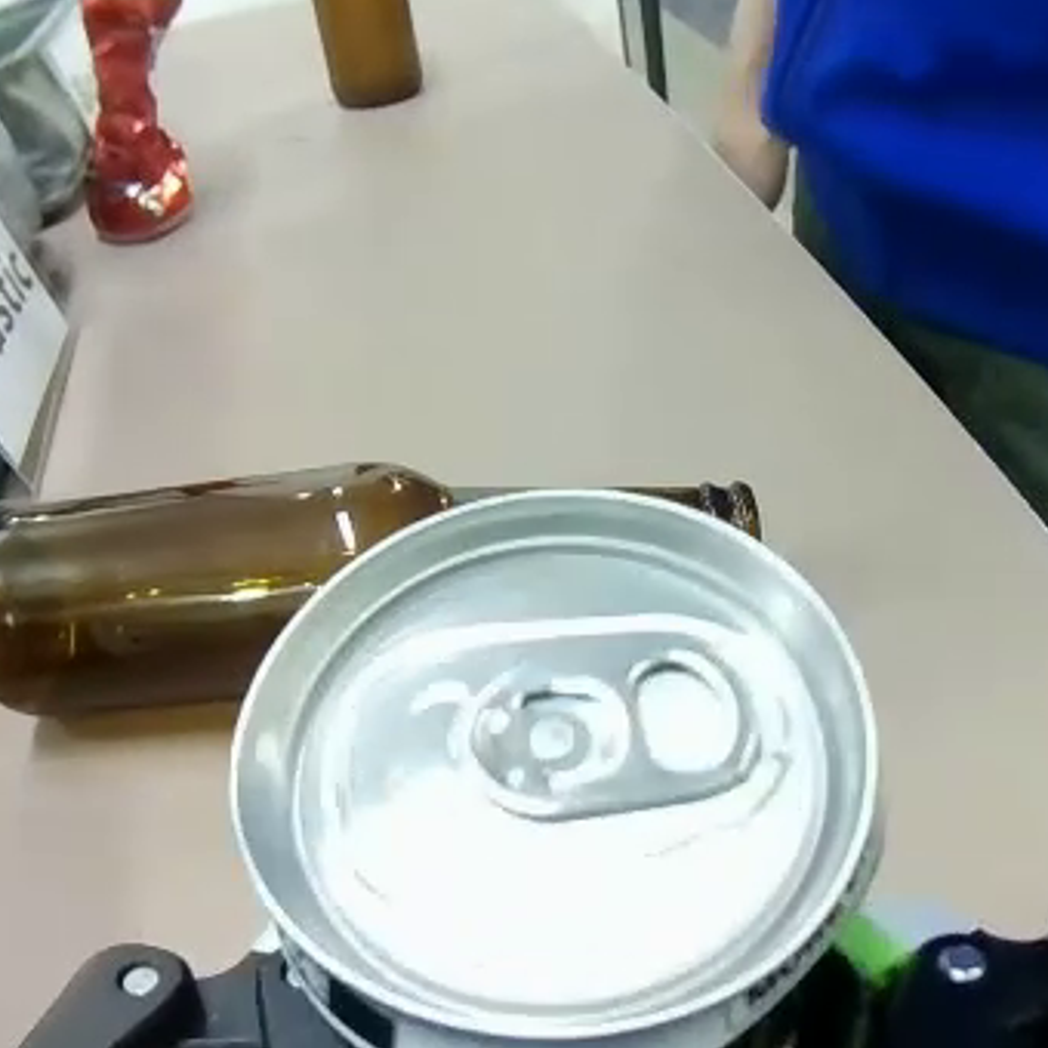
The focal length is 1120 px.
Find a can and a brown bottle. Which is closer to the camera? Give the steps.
Can: at (556, 781), depth ≈ 9.5 cm
Brown bottle: at (152, 596), depth ≈ 24.7 cm
Comparison: 9.5 < 24.7
Closer to the camera: can
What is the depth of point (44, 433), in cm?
38.7
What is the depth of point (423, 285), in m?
0.437
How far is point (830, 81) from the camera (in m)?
0.412
